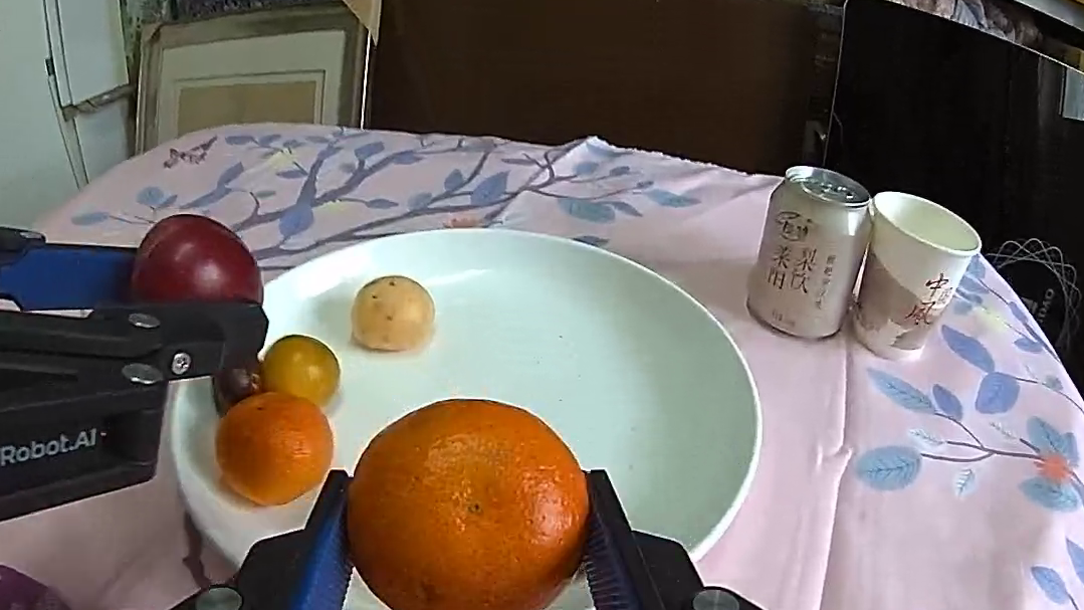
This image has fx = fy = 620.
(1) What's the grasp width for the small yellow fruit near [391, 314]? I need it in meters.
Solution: 0.042
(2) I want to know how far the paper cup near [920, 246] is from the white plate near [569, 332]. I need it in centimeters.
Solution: 20.3
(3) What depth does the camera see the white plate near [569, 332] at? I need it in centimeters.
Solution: 33.2
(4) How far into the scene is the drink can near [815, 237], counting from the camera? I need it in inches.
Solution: 11.8
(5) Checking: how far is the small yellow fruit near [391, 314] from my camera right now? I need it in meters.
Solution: 0.306
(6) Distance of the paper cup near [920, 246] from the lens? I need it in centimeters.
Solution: 26.4
